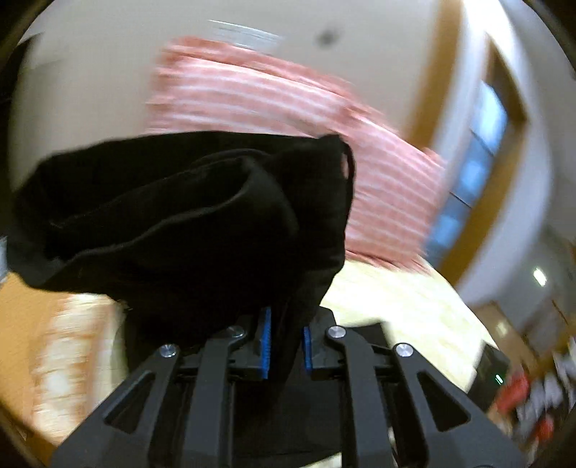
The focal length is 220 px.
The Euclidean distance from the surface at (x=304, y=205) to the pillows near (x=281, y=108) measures 43.1cm.
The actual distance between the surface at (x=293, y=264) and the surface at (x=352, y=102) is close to 56.7cm.
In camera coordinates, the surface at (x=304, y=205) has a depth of 8.2cm.
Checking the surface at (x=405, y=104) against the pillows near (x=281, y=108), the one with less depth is the pillows near (x=281, y=108).
